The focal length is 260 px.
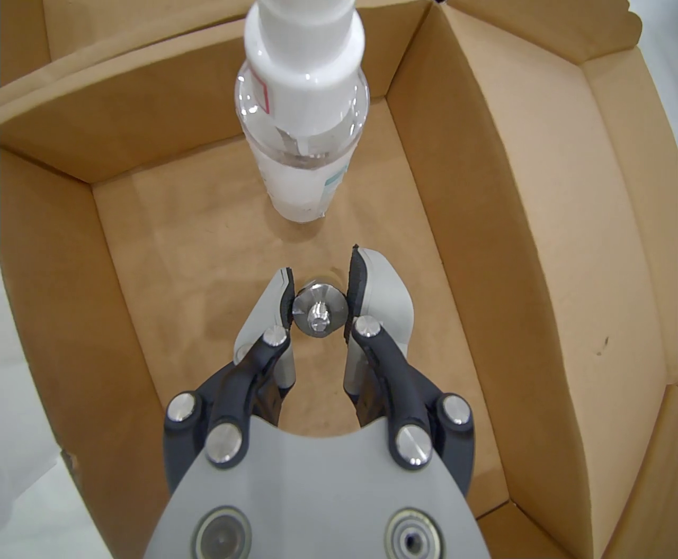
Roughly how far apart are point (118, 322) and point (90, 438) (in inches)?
2.49

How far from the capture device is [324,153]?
7.5cm

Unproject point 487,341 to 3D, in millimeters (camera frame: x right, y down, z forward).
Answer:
(100, 45, 154)

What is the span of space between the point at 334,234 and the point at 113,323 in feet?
0.460

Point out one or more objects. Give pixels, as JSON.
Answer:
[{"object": "clear bottle", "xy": [302, 133]}]

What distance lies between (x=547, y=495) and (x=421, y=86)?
10.08 inches

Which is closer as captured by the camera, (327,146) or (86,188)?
(327,146)

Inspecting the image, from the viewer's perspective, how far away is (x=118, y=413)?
0.404ft

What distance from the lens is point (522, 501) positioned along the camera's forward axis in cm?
16.0

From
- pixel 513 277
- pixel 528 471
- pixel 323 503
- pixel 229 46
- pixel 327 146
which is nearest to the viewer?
pixel 323 503

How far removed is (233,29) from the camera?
9.9 cm

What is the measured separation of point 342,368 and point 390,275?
0.289 ft

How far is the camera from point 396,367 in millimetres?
75

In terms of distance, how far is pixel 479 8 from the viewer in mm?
113

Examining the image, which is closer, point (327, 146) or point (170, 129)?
point (327, 146)

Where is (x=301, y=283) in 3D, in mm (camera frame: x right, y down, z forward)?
(-19, 10, 165)

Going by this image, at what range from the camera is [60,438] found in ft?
0.293

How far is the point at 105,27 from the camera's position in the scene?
15.6 centimetres
